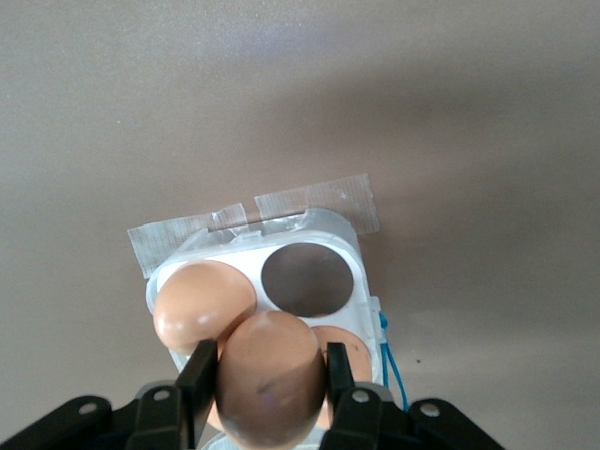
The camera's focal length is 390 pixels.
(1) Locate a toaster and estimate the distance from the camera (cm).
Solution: not in view
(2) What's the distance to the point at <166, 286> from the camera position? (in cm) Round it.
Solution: 17 cm
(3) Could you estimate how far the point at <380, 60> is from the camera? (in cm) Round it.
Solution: 17 cm
